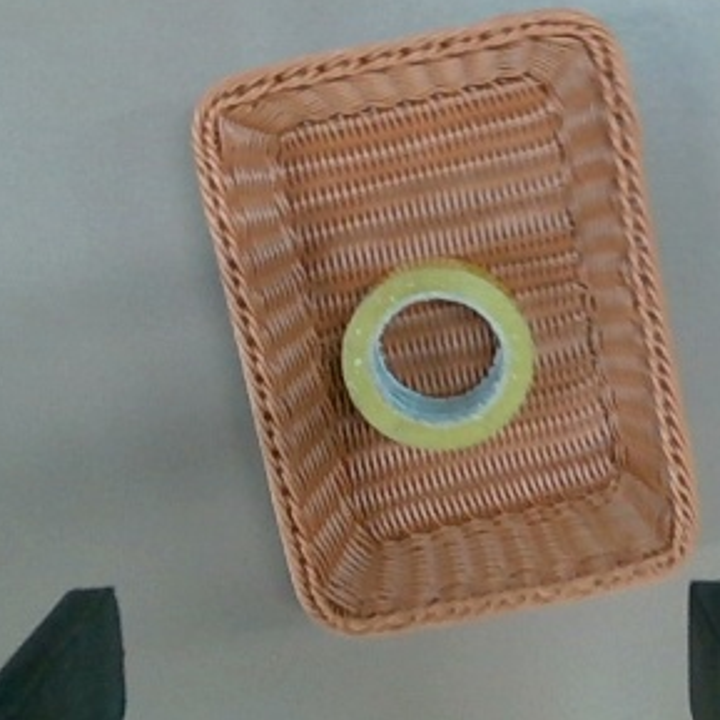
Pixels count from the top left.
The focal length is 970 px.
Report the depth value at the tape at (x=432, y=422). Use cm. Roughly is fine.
58 centimeters

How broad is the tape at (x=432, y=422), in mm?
112 millimeters

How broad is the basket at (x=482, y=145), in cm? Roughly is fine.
24 centimeters

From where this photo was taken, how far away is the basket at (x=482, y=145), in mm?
588 millimeters

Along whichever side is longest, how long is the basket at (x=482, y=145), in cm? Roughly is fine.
34 centimeters

